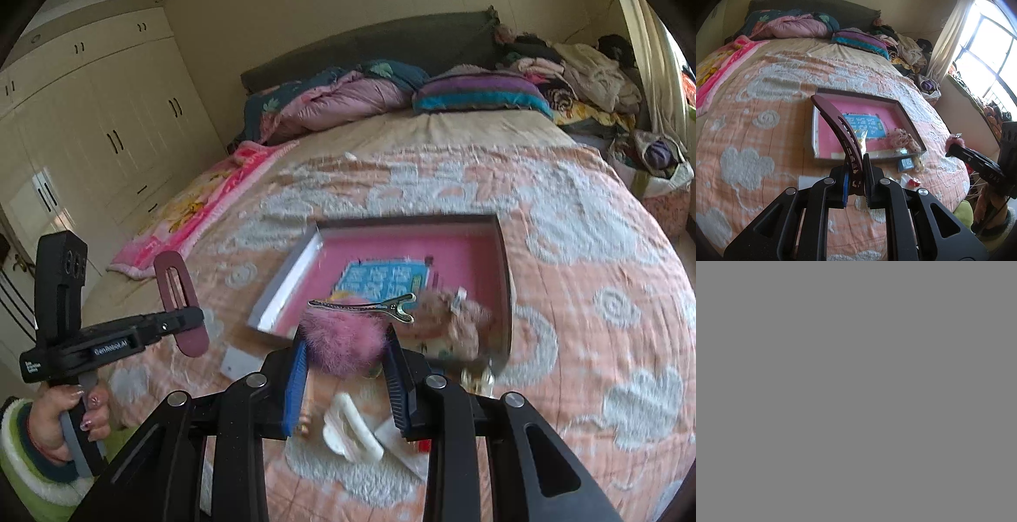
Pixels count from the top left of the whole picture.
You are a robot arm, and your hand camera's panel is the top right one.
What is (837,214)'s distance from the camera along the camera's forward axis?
0.597ft

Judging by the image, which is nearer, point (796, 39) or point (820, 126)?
point (820, 126)

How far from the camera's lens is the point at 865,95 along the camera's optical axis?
0.402m

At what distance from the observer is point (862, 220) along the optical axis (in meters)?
0.188

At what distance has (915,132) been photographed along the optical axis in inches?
14.08

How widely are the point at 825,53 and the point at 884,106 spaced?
0.564 metres

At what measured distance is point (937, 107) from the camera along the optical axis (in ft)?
5.330

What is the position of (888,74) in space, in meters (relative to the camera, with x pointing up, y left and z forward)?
(0.335, -0.199, 0.710)

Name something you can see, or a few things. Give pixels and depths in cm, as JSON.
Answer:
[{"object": "pink floral scrunchie", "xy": [904, 139], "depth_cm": 30.2}, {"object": "dark maroon curved hair clip", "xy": [836, 120], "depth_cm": 8.4}, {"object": "small blue box", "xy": [905, 164], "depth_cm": 27.7}, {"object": "open box", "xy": [906, 119], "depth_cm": 40.0}, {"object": "orange bedspread", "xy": [756, 120], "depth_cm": 23.5}, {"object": "packet", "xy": [913, 182], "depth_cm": 26.0}]

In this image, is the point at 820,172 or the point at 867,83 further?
the point at 867,83

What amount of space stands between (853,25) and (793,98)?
1.810 m

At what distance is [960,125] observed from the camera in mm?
1279

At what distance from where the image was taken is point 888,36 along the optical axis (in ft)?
4.344

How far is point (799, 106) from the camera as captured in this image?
12.42 inches

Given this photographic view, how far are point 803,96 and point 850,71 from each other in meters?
0.316

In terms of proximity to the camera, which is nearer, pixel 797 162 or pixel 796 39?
pixel 797 162

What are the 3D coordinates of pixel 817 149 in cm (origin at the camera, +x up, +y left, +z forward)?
(-4.6, 8.2, 25.5)

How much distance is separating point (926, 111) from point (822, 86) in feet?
1.734
